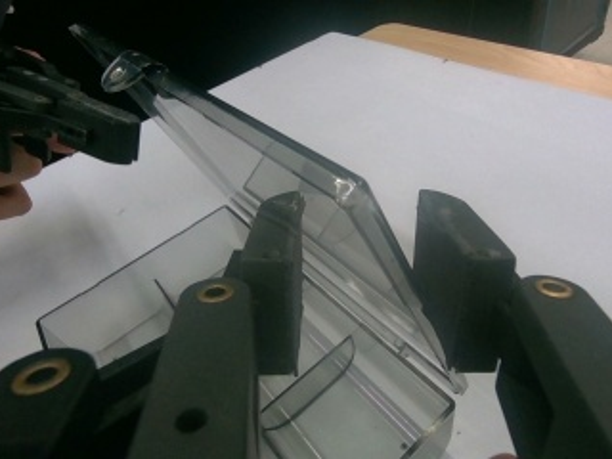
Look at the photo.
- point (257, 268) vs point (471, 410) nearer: point (257, 268)
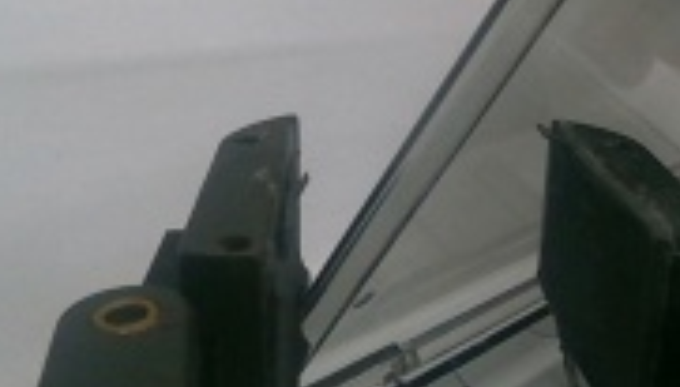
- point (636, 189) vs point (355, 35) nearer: point (636, 189)
